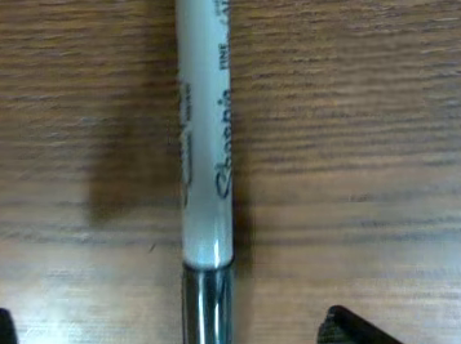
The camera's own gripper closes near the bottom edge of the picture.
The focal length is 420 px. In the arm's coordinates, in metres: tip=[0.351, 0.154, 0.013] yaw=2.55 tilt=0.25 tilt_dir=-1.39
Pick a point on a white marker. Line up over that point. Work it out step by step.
White marker: pixel (203, 142)
Spot straight below the gripper: (178, 296)
Offset right in the picture: about 0.005 m
Offset up in the picture: about 0.041 m
Picture right, in the arm's axes = (cos(yaw), sin(yaw)) = (cos(2.55), sin(2.55)) = (-0.830, 0.558)
Picture up, in the arm's axes = (-sin(yaw), cos(yaw)) = (-0.558, -0.830)
Move = offset right * picture right + offset up * picture up = 0.005 * (-0.830, 0.558) + 0.041 * (-0.558, -0.830) = (-0.027, -0.031) m
Goal = tip + move = (0.351, 0.154) + (-0.027, -0.031) = (0.324, 0.123) m
Distance to move = sqrt((-0.027)^2 + (-0.031)^2) = 0.041 m
Lined up already (within 0.02 m)? 0.041 >= 0.02, so no
